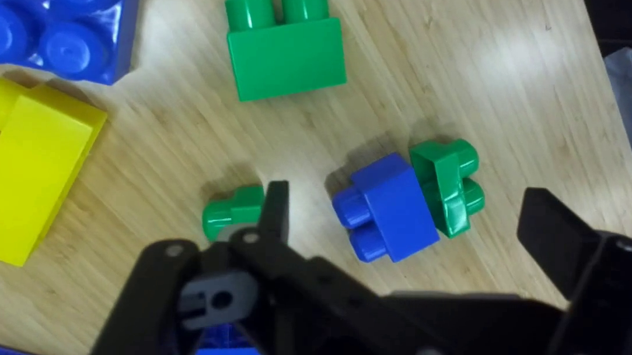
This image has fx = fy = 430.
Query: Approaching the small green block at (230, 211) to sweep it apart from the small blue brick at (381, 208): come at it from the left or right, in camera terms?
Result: Right.
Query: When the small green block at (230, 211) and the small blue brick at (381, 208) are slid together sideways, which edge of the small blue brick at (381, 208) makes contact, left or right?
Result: Left.
